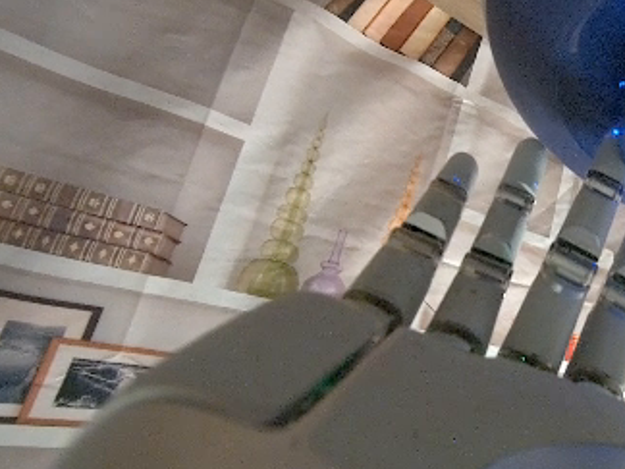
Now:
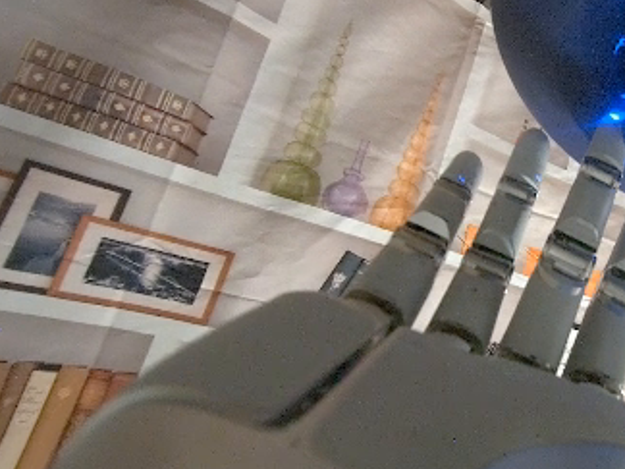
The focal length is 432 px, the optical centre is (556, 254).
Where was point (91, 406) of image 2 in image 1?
out of view
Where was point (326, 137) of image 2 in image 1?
[303, 232]
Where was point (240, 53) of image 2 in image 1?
[213, 157]
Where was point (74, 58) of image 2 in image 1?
[43, 182]
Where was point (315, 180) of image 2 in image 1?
[292, 276]
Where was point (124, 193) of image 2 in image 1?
[96, 312]
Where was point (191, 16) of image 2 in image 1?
[163, 128]
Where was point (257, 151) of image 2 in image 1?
[233, 253]
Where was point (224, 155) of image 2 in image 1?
[199, 260]
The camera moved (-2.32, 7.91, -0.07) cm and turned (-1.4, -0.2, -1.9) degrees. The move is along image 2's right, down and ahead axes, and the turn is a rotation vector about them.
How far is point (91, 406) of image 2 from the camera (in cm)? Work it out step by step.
Same point in image 1: out of view, so can't triangulate
Depth by eye ≈ 40.0 cm
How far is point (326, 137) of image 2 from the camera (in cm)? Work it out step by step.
Same point in image 1: (303, 232)
Lens distortion: small, but non-square pixels can throw off triangulation
Depth by eye ≈ 49.7 cm
